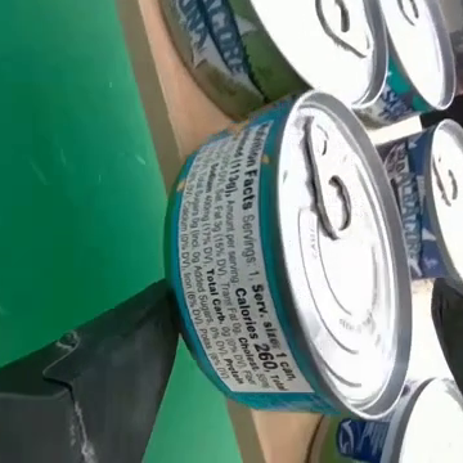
Suppose the blue-labelled can at pixel (286, 259) doesn't move. Would the blue-labelled tin at pixel (426, 432) have to travel farther from the camera or closer to the camera to reach it?
Options: farther | closer
Answer: closer
With respect to the blue-labelled can at pixel (286, 259), does the silver-lidded can at pixel (266, 49) appear down or up in the frame?
Options: up | down
Answer: up
From the blue-labelled tin at pixel (426, 432), which vertical direction in the image leads to the silver-lidded can at pixel (266, 49)? Say up or down.
Options: up | down
Answer: up
quick one: does the silver-lidded can at pixel (266, 49) move right or left to get to the blue-labelled tin at pixel (426, 432)?
Options: right | left
Answer: right
